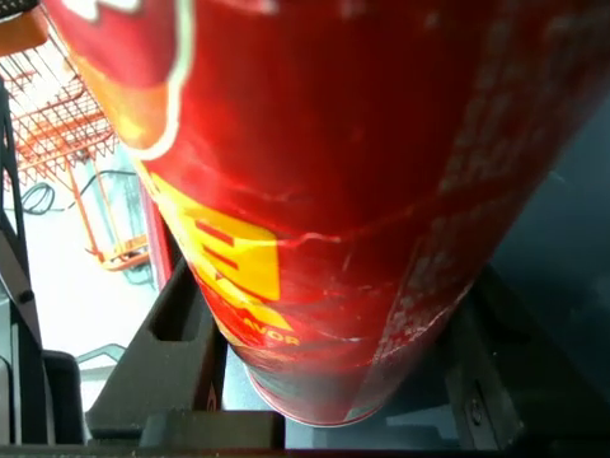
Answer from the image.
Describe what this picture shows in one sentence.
A shiny red can with yellow lettering is seen up close between dark gripper fingers, with an orange wire cart in the bright background.
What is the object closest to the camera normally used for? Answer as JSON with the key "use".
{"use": "holding a drink"}
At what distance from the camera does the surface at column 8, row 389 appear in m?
About 0.303m
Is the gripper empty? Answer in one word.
No
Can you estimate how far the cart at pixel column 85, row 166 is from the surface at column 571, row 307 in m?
About 1.597m
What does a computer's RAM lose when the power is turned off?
The data stored in it
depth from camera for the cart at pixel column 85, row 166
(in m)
About 1.474m
